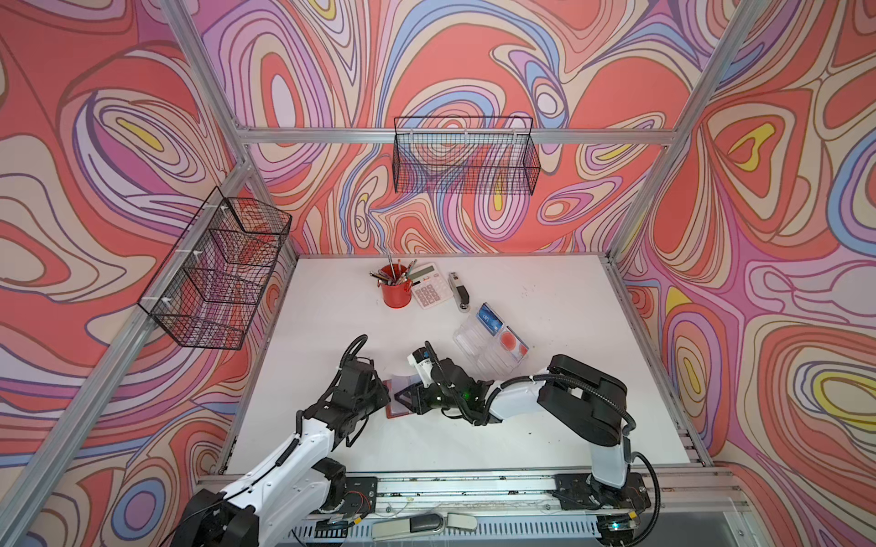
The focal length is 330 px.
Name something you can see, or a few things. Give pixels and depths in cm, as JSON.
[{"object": "clear plastic card tray", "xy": [495, 348], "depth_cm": 92.6}, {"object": "black silver stapler", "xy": [462, 296], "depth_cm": 105.5}, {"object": "blue credit card", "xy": [487, 317], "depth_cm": 95.4}, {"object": "white calculator", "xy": [433, 290], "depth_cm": 111.4}, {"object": "pens in cup", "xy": [394, 277], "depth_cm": 105.6}, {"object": "red pen cup", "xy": [395, 283], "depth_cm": 98.9}]
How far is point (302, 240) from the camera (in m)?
1.220
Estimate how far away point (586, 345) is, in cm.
100.4
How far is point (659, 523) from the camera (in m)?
0.697
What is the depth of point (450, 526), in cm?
69.4
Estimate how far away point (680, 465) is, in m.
0.829
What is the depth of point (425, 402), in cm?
78.4
